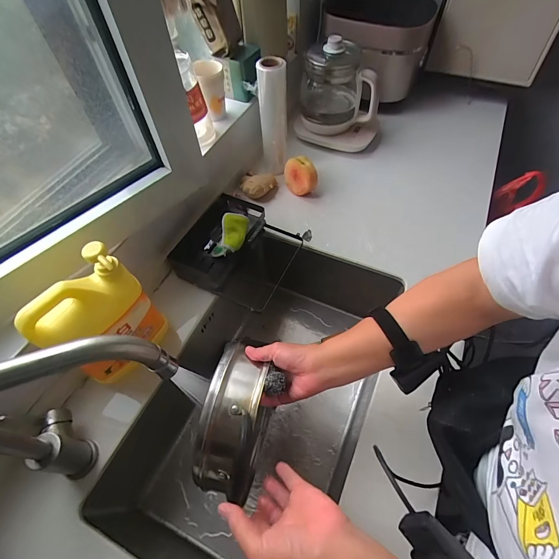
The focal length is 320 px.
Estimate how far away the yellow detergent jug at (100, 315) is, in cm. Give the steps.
Opposite edges: (37, 347), (121, 263)
Physical span ≈ 17.5 cm
Span in the image = √((121 - 37)² + (347 - 263)²) = 119 px
Depth = focal length · physical span / span in the image = 320 · 17.5 / 119 = 47.1 cm
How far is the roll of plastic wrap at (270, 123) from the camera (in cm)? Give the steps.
Opposite edges: (273, 56), (276, 175)
Physical span ≈ 28.1 cm
Span in the image = √((276 - 273)² + (175 - 56)²) = 119 px
Depth = focal length · physical span / span in the image = 320 · 28.1 / 119 = 75.6 cm
